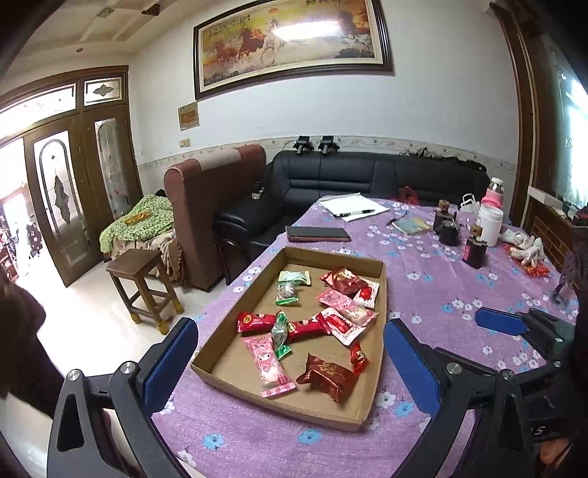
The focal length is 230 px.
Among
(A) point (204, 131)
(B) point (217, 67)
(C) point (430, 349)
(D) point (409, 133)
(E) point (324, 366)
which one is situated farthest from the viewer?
(A) point (204, 131)

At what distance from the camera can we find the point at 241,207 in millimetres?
1512

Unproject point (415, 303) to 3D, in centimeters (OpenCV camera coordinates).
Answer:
(21.7, 8.6, 34.4)

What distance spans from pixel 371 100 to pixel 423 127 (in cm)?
46.7

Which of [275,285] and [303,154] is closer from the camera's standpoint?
[275,285]

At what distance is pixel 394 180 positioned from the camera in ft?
4.648

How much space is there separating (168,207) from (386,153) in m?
2.160

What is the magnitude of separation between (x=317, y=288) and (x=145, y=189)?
3.378 meters

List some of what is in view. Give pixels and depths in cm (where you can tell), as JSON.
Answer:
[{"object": "cardboard tray", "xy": [283, 403]}, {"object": "counter", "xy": [441, 294], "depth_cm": 35.2}, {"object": "snacks", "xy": [305, 327], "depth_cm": 29.7}]

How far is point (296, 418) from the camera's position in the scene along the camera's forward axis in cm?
20.0

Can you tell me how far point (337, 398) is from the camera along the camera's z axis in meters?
0.202

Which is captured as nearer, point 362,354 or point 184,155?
point 362,354

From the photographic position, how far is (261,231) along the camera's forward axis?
1448 mm

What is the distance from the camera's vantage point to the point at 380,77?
4.170ft

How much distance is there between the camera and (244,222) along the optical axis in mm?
1387

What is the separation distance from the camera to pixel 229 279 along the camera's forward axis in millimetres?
1656

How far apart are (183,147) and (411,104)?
2376mm

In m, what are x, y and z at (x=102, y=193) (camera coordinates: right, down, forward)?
(-2.470, -0.785, 2.115)
